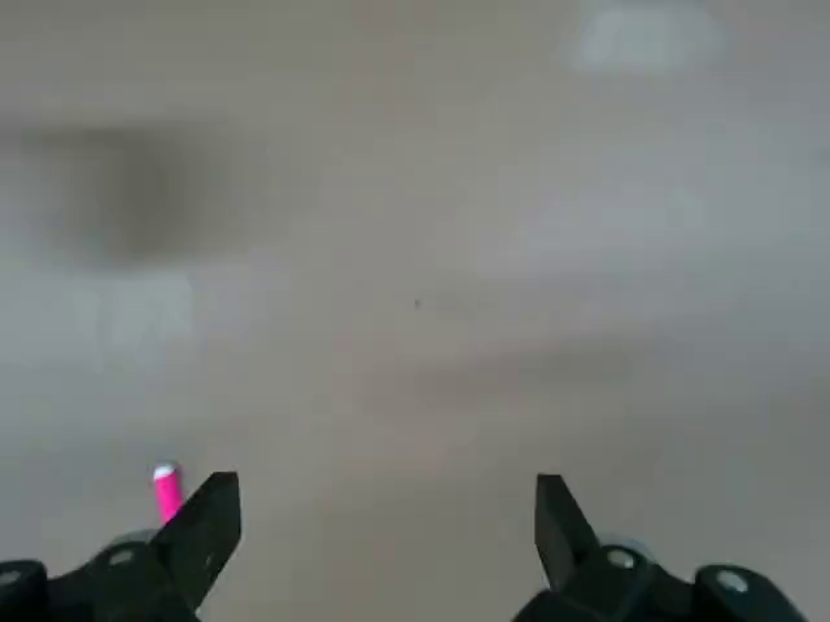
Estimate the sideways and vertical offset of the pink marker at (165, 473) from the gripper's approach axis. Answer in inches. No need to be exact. Go 8 inches left and 4 inches down.
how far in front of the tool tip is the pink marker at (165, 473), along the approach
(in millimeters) Around 243 millimeters forward.
